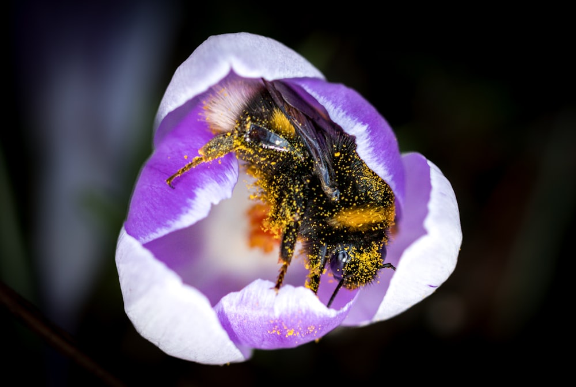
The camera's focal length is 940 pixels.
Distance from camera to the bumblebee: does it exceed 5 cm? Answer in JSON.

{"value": true}

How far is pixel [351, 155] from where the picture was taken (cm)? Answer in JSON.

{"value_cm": 8.7}

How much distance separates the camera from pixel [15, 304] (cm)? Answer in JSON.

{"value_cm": 8.7}

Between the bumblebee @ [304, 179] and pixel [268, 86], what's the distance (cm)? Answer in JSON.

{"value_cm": 1.0}

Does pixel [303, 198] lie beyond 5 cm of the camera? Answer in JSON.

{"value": true}

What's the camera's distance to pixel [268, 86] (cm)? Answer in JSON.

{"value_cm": 8.8}

